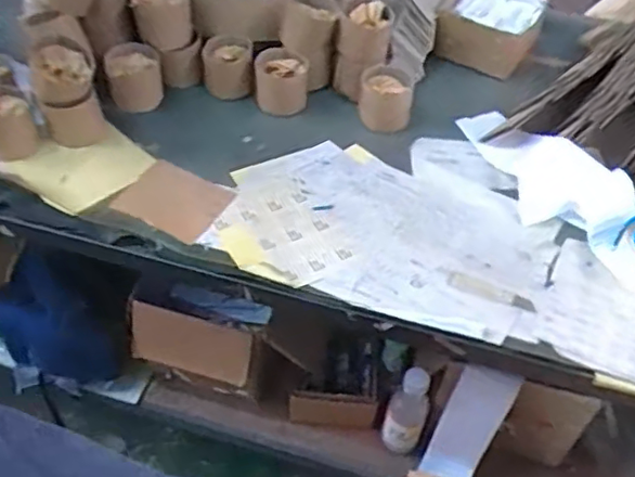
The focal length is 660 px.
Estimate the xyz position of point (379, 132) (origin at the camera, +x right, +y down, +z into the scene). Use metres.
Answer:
(0.098, -0.167, 1.042)

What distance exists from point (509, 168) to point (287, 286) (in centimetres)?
38.5

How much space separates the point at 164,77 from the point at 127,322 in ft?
1.358

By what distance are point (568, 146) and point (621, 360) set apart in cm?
34.2

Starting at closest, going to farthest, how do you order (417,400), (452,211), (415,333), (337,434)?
(415,333)
(452,211)
(417,400)
(337,434)

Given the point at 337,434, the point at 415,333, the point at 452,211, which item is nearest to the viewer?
the point at 415,333

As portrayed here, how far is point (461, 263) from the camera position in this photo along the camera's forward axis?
863 millimetres

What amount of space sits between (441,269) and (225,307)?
40.9 cm

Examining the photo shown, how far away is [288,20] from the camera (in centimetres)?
103.3

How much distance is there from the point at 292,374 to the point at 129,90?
21.27 inches

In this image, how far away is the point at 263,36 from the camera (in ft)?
3.474

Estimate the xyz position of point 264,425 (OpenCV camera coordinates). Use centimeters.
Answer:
(-9.3, 33.0, 116.7)

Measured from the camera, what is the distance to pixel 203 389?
1.172m

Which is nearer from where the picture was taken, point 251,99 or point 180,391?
point 251,99

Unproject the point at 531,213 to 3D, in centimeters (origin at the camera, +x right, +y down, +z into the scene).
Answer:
(29.5, -3.5, 91.1)

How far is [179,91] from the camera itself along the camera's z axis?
1.092 meters

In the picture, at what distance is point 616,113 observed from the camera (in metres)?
0.988

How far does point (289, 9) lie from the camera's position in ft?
3.420

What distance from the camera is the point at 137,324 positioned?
1088 mm

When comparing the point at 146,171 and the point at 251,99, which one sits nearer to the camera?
the point at 146,171

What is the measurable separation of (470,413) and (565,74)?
0.572 metres

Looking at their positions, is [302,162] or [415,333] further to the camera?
[302,162]

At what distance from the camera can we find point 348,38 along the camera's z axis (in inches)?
40.59
